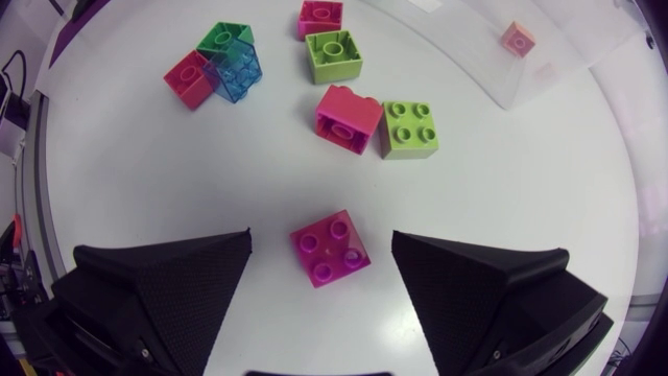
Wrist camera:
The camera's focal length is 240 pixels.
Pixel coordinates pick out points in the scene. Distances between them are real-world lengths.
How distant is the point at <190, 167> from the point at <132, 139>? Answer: 3.7 in.
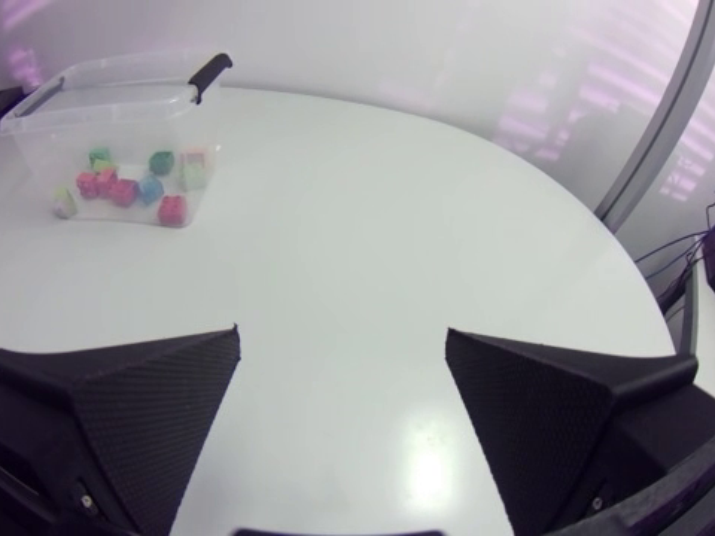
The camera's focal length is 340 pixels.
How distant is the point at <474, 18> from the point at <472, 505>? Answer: 30.4 in.
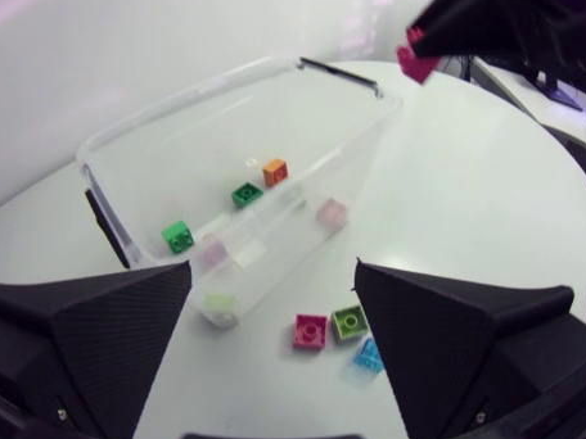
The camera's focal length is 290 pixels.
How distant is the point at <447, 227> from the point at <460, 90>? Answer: 23.3 in.
